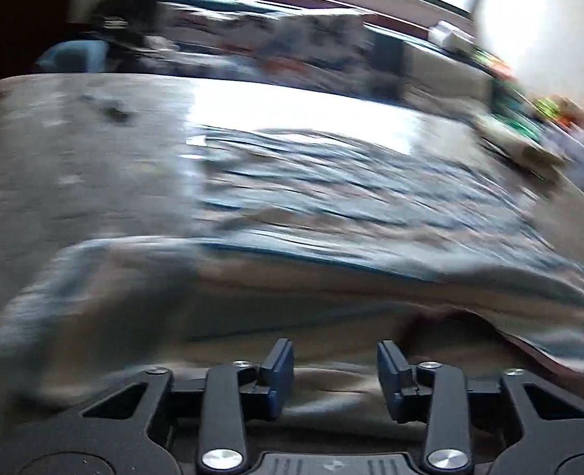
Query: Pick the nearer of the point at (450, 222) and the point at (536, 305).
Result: point at (536, 305)
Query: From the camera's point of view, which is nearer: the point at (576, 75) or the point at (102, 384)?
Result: point at (102, 384)
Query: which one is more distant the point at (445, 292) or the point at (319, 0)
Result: point at (319, 0)
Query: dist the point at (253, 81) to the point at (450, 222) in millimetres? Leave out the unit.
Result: 1546
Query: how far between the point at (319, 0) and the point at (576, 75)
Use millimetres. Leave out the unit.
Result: 1720
